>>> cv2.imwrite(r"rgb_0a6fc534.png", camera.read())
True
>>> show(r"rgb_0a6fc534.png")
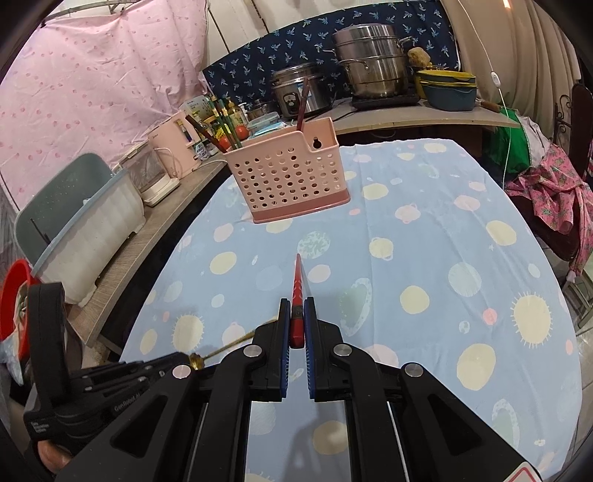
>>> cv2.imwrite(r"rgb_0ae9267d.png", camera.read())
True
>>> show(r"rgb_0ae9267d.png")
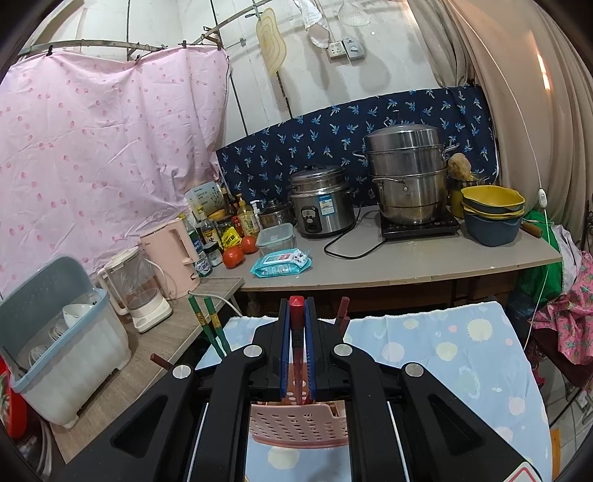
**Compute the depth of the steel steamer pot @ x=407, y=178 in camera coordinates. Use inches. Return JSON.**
{"estimate_in": 24.8}

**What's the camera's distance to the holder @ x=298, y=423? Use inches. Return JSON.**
{"estimate_in": 8.4}

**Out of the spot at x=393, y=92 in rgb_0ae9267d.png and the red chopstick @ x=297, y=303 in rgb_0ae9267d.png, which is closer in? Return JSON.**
{"estimate": "red chopstick @ x=297, y=303 in rgb_0ae9267d.png"}

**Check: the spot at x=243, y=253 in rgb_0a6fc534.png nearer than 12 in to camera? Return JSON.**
{"estimate": false}

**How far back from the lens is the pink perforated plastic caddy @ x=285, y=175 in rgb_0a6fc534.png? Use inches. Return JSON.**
{"estimate_in": 14.3}

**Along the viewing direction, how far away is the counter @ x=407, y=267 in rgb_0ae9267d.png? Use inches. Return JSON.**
{"estimate_in": 22.8}

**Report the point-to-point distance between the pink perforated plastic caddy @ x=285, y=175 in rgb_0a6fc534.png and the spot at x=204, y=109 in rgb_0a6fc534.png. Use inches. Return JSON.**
{"estimate_in": 46.0}

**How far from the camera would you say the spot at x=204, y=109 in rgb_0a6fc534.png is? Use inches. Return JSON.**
{"estimate_in": 43.7}

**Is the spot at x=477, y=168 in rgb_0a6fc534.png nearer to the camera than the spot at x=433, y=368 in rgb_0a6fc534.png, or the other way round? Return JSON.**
{"estimate": "spot at x=433, y=368 in rgb_0a6fc534.png"}

